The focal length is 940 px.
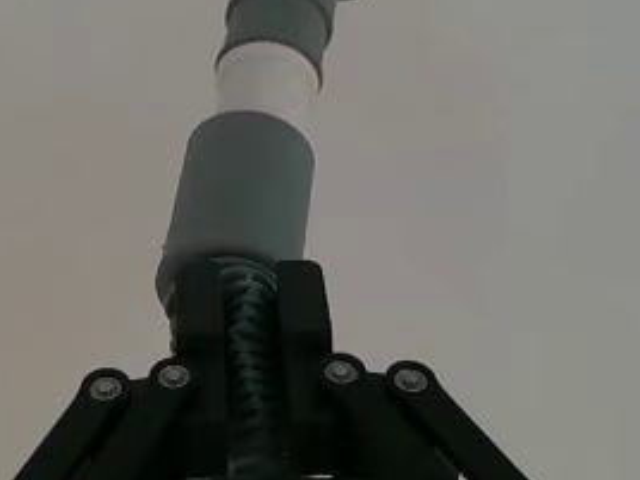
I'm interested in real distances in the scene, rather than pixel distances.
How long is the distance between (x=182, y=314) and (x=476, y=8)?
1.815ft

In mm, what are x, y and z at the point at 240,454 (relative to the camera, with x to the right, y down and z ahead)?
(-12, 32, 146)

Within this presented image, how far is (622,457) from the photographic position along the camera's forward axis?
1.878 ft

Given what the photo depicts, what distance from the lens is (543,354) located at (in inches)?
23.02

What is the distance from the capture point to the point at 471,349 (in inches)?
22.71

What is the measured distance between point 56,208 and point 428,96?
10.10 inches

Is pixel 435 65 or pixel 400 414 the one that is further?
pixel 435 65

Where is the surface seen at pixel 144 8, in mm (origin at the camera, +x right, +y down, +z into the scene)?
(-119, -158, 620)

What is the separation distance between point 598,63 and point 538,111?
0.06 metres

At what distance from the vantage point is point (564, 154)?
0.64 metres

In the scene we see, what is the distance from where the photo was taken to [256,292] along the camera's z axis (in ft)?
0.55

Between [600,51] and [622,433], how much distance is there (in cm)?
26.0

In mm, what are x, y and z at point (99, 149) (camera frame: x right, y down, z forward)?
(-139, -57, 578)

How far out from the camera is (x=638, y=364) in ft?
1.95

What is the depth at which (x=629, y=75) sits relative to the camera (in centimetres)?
66.5

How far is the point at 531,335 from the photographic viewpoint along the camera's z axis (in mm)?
588

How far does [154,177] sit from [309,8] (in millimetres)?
371

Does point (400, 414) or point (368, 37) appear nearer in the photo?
point (400, 414)

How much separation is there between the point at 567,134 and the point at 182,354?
1.730 ft

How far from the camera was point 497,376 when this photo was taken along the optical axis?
574 millimetres
